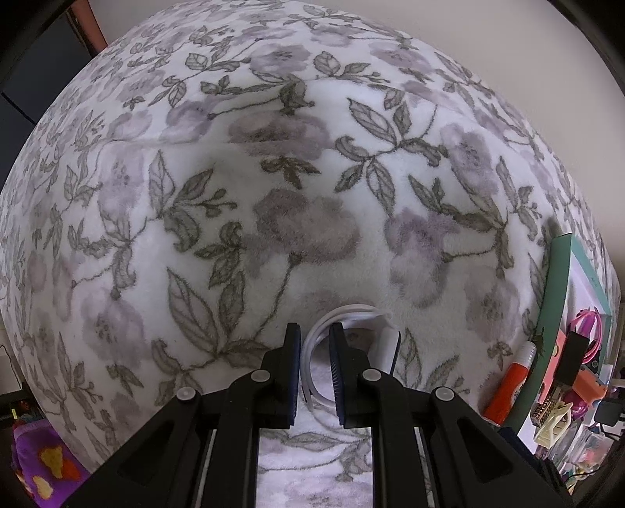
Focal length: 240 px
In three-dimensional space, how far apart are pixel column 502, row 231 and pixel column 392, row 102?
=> 0.141 m.
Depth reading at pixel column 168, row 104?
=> 0.155 m.
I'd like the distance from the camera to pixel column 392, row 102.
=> 0.158 m.
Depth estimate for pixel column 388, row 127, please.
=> 0.158 m.
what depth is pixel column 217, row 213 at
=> 0.142 m.
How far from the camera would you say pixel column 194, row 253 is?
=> 0.138 m.
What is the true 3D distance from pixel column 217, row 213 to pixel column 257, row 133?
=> 0.067 m.
